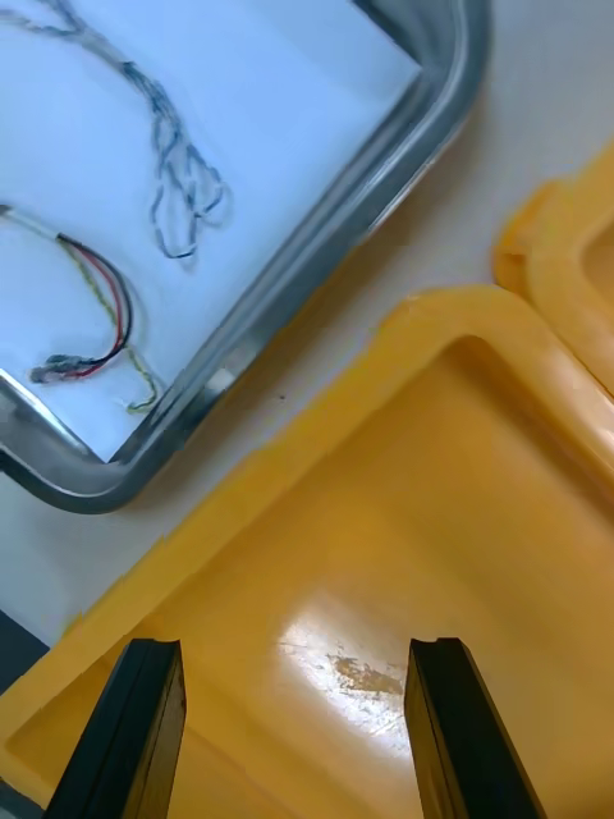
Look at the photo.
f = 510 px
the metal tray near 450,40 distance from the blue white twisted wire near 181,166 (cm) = 10.8
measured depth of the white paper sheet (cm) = 19.3
